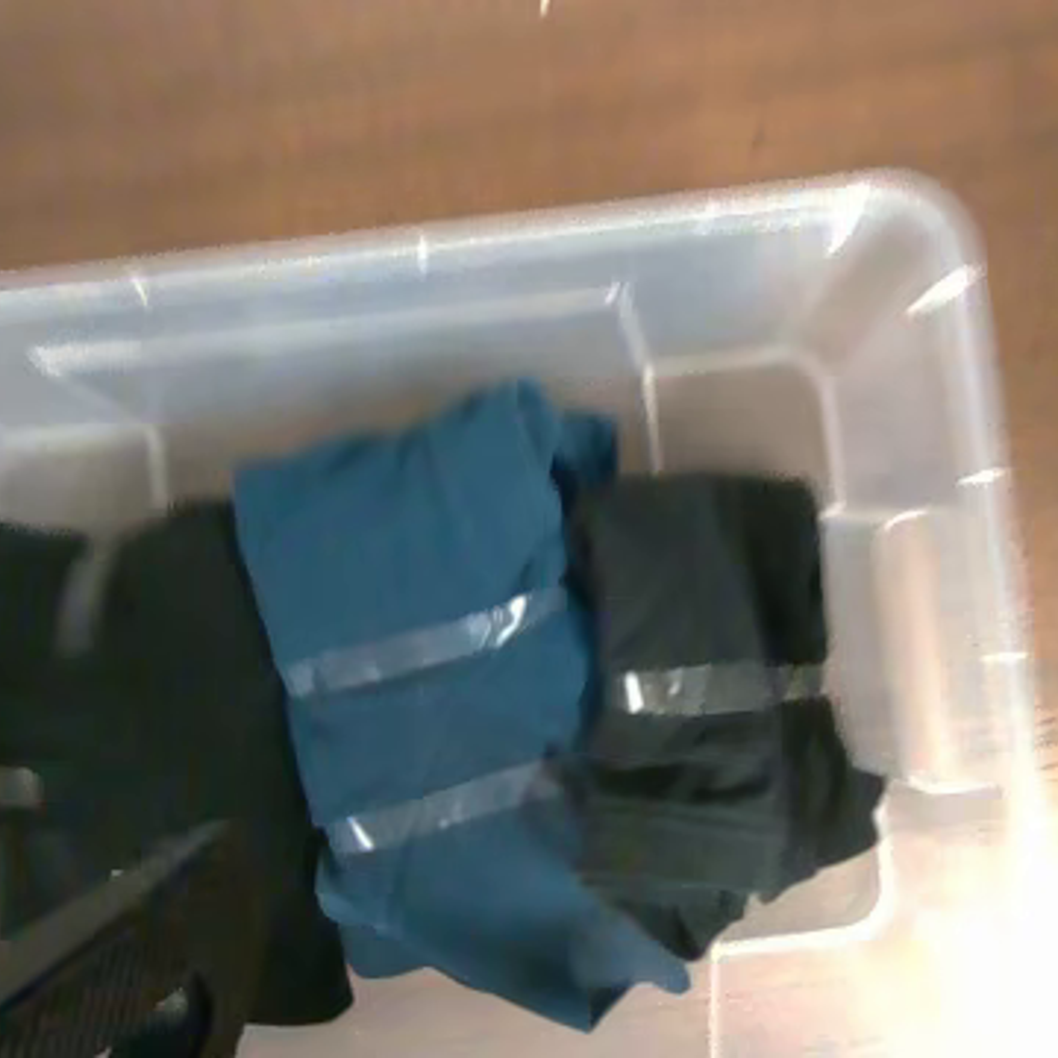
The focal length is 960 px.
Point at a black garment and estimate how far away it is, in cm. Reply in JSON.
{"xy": [733, 803], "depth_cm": 31.6}
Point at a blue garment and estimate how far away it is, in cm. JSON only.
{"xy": [401, 524], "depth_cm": 31.5}
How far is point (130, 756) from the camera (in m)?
0.33
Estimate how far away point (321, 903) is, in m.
0.33
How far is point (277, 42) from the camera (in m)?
0.41
